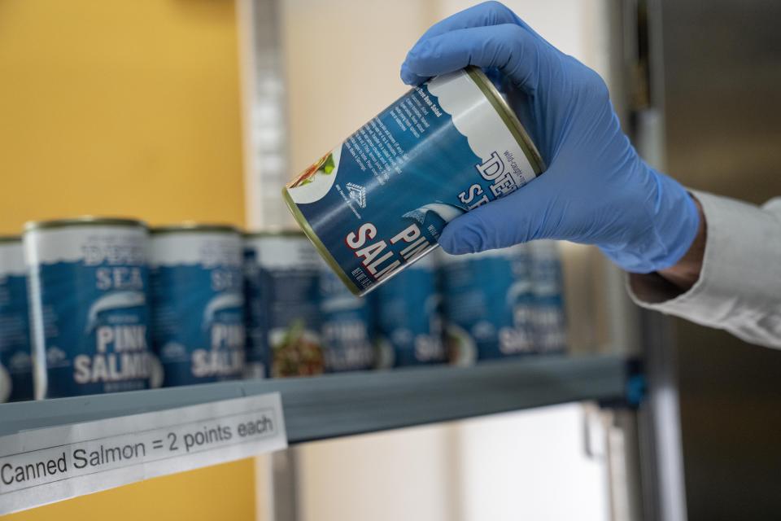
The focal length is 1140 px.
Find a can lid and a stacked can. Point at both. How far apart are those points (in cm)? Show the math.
Can lid: pixel (83, 223), depth ≈ 67.0 cm
Stacked can: pixel (89, 305), depth ≈ 66.6 cm
Offset in the image plane ≈ 4.9 cm
Depth offset = 67.0 − 66.6 = 0.4 cm
Straight-line distance = √(offset in the image plane² + depth offset²) = √(4.9² + 0.4²) = 4.9 cm
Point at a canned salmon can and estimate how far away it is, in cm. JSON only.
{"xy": [410, 177], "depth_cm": 62.1}
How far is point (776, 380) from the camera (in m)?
0.944
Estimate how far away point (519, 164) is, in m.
0.627
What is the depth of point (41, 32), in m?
0.997
